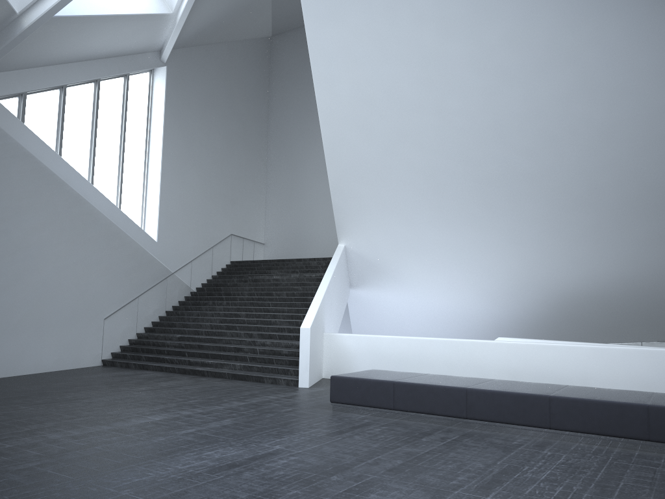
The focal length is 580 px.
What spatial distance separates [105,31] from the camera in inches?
563

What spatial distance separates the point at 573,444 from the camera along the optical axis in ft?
24.0

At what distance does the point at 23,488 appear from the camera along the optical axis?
5082 mm

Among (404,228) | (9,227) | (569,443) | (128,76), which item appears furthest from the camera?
(128,76)

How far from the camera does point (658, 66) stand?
30.7 ft

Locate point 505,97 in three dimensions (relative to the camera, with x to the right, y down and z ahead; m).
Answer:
(3.38, -2.98, 11.26)

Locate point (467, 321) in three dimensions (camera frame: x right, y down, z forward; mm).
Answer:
(4132, 2210, 17574)

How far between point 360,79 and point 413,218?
4190 millimetres

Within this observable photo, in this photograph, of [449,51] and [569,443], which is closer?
[569,443]

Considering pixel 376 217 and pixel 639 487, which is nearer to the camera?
pixel 639 487

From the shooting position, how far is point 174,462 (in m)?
6.03

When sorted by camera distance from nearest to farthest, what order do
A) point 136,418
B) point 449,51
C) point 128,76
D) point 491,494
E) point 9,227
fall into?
1. point 491,494
2. point 136,418
3. point 449,51
4. point 9,227
5. point 128,76

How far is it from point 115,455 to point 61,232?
31.8 feet

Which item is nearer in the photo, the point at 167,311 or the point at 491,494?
the point at 491,494

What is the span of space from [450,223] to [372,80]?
13.9 feet

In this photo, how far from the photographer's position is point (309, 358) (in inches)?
483

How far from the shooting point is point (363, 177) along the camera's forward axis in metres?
15.3

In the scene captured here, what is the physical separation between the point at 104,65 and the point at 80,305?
666 centimetres

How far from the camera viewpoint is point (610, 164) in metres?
11.1

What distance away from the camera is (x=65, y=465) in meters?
5.83

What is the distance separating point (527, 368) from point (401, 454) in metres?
5.75

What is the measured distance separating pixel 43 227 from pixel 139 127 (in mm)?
5891

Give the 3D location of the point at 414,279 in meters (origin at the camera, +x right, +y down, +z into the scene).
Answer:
(2.47, 0.90, 17.46)
